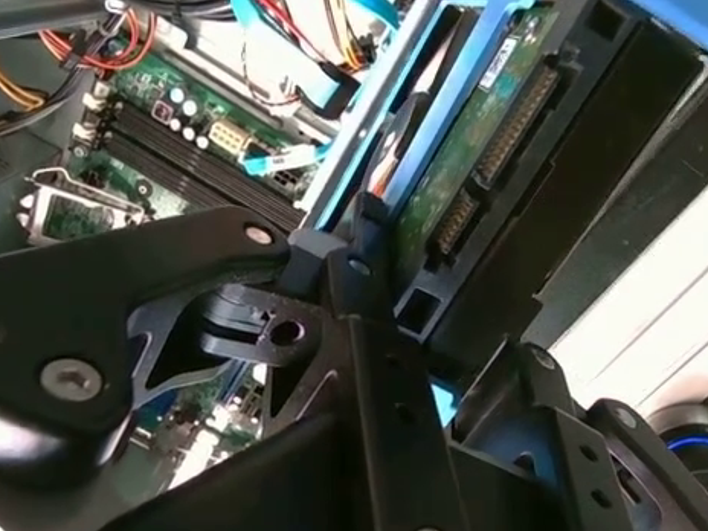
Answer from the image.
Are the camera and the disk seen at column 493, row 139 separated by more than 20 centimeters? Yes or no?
No
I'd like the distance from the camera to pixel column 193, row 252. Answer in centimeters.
Approx. 10.0 centimeters
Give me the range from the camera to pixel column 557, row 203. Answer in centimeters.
Approx. 11.6 centimeters
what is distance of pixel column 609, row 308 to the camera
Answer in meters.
Approx. 0.395 meters
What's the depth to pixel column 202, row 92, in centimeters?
Approx. 36.2 centimeters
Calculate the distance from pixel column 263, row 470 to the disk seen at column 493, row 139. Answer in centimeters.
Approx. 7.7 centimeters
